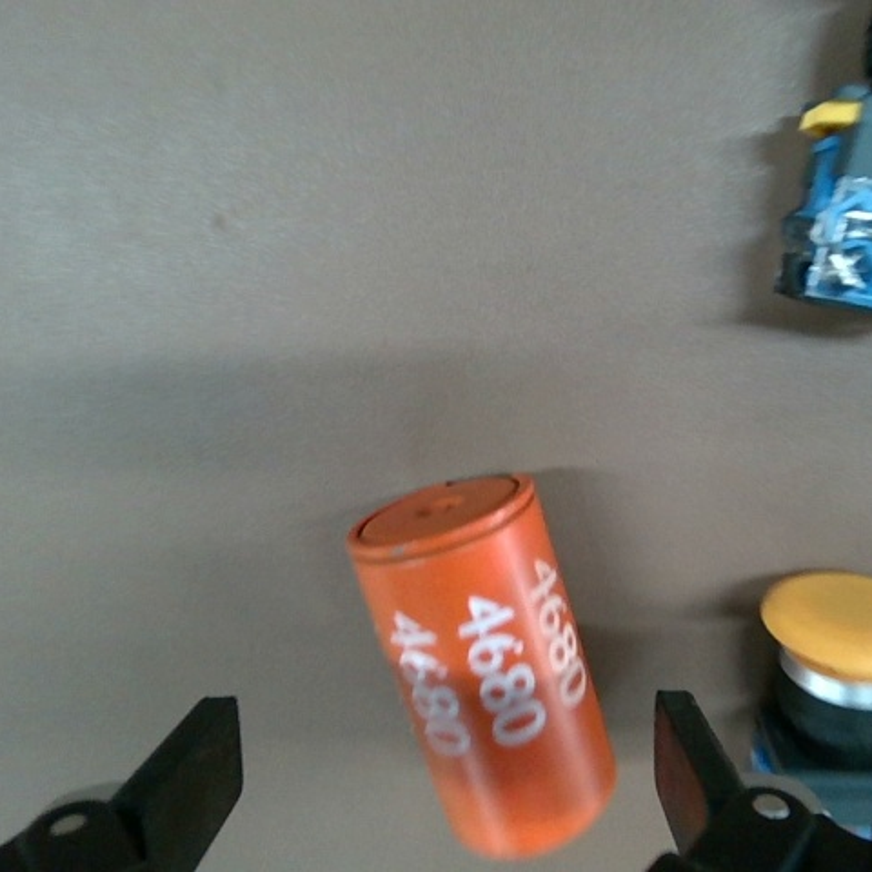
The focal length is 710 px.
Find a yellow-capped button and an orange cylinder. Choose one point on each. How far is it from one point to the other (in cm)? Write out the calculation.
Yellow-capped button: pixel (856, 627), depth ≈ 15.9 cm
Orange cylinder: pixel (460, 580), depth ≈ 15.1 cm
Gap in the image plane ≈ 9.1 cm
Depth gap = 15.9 − 15.1 = 0.8 cm
Distance = √(gap in the image plane² + depth gap²) = √(9.1² + 0.8²) = 9.1 cm
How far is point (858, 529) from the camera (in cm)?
17.8
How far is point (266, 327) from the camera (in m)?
0.180
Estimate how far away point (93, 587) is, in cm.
20.2
